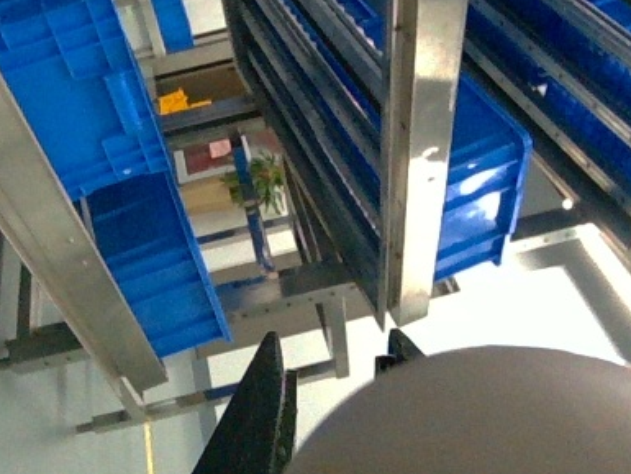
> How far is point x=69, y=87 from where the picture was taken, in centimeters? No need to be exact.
76 centimeters
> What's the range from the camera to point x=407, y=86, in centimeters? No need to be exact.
80 centimeters
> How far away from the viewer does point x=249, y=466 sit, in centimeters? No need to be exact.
8 centimeters
